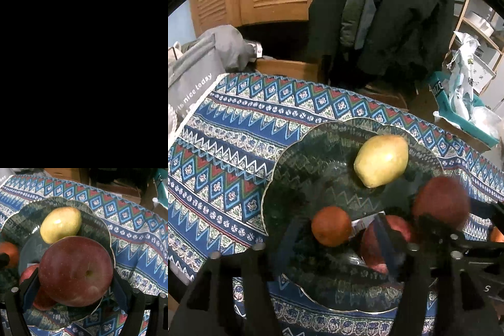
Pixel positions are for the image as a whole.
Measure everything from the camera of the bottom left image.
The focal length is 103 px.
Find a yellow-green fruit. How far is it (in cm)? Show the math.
Position in the image: (60, 224)
Edge pixels: (39, 231), (81, 216)
Span in the image = sqrt((81 - 39)^2 + (231 - 216)^2) = 45 px
Real span: about 7.6 cm
Depth = focal length * real span / span in the image = 103 * 7.6 / 45 = 17.4 cm
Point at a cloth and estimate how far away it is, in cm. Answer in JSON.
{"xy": [146, 251], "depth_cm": 14.0}
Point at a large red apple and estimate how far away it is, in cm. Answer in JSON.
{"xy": [76, 270], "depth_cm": 8.2}
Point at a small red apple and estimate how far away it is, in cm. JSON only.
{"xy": [28, 271], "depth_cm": 13.2}
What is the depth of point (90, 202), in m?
0.22
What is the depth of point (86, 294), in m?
0.08
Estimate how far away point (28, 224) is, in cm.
21.9
